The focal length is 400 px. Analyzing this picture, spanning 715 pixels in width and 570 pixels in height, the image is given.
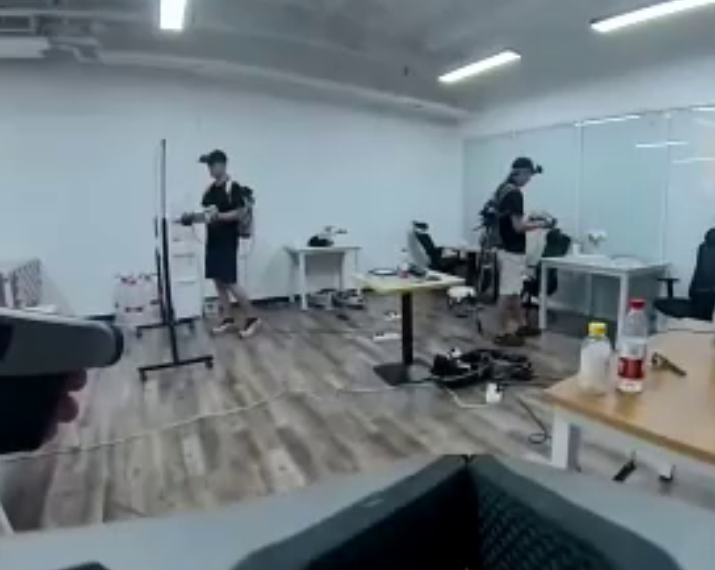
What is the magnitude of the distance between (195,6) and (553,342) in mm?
5181

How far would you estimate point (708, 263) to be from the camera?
258.0 cm

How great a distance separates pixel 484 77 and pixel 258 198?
12.413 ft

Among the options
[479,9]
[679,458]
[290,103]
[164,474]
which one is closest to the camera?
[679,458]

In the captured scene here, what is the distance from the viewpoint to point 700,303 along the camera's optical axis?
2.612 meters

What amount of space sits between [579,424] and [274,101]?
522.4 centimetres

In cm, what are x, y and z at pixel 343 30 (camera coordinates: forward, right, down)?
(458.5, -32.7, -319.6)

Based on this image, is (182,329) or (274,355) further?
(182,329)

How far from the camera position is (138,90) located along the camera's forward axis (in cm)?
435.2

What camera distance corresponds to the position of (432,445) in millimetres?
2007

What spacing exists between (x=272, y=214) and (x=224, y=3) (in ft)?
8.386

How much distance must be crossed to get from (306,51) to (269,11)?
65.1 centimetres

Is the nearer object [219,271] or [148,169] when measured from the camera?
[219,271]

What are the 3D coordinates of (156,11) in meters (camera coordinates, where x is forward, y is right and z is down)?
(3.631, -2.248, -2.732)

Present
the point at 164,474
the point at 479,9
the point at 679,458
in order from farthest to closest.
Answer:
the point at 479,9, the point at 164,474, the point at 679,458

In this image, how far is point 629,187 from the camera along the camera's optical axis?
355.9 cm

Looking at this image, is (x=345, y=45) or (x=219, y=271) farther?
(x=345, y=45)

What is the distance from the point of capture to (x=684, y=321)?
4.110 ft

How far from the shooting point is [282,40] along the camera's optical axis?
14.671 ft

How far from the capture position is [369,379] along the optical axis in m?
2.942

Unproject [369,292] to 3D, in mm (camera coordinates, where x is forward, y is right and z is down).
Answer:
(5937, 166, 117)

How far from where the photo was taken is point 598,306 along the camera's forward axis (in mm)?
4069

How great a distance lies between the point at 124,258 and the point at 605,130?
5.774m
